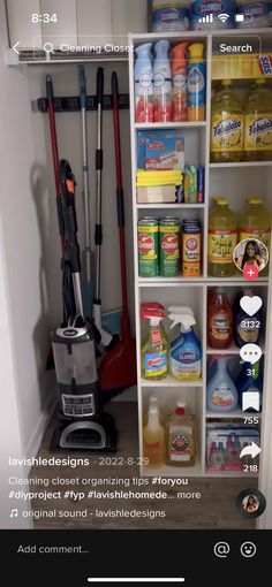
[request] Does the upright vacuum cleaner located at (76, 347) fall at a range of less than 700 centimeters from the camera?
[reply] Yes
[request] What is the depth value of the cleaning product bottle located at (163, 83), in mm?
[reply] 2007 millimeters
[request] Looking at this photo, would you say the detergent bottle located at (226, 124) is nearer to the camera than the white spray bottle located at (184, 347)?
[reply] Yes
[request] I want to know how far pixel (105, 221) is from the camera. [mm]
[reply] 2732 millimeters
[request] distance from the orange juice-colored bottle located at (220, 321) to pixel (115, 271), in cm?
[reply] 69.2 centimeters
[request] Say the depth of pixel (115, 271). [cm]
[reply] 280.7 centimeters
